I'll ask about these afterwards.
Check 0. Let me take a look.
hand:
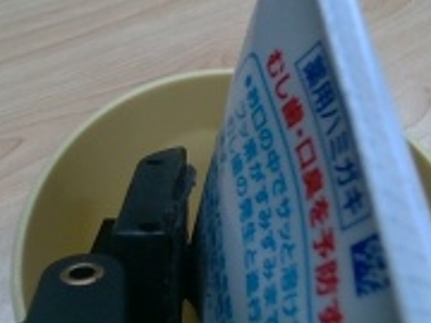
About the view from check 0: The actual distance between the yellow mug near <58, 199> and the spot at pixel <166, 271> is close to 0.033 m.
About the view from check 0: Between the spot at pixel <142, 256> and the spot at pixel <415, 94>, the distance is 0.211 m.
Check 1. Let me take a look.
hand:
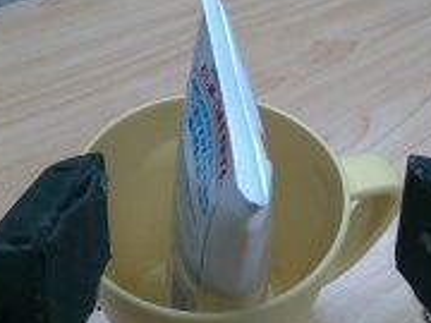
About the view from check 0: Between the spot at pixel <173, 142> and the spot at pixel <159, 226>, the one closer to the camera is the spot at pixel <159, 226>.
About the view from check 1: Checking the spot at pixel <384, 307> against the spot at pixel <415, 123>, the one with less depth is the spot at pixel <384, 307>.
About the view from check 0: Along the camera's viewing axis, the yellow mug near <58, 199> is 0.103 m out.
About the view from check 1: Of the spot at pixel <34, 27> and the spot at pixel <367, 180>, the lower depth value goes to the spot at pixel <367, 180>.
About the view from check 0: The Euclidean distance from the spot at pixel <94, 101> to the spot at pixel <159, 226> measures 0.167 m.
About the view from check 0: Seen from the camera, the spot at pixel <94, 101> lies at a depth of 0.239 m.
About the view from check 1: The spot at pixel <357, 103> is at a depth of 0.334 m.
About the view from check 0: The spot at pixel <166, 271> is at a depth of 0.082 m.
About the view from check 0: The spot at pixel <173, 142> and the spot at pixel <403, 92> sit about 0.172 m from each other.
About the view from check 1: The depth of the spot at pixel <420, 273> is 0.094 m.
